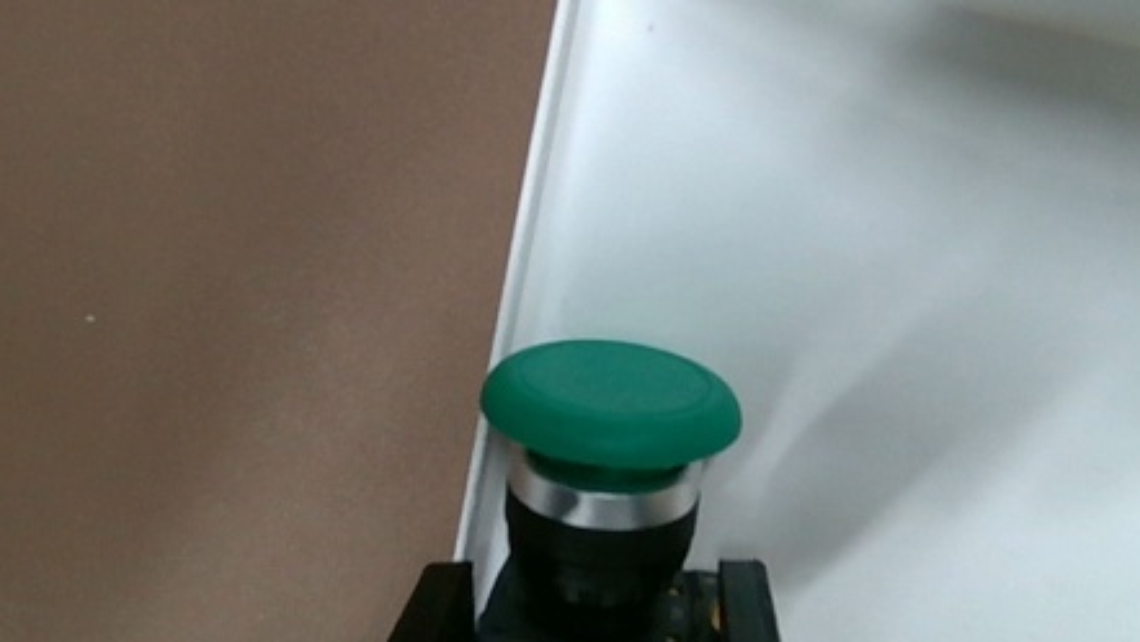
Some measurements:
Input: gripper aperture needed for the green-capped button, in m? Just the number.
Output: 0.036
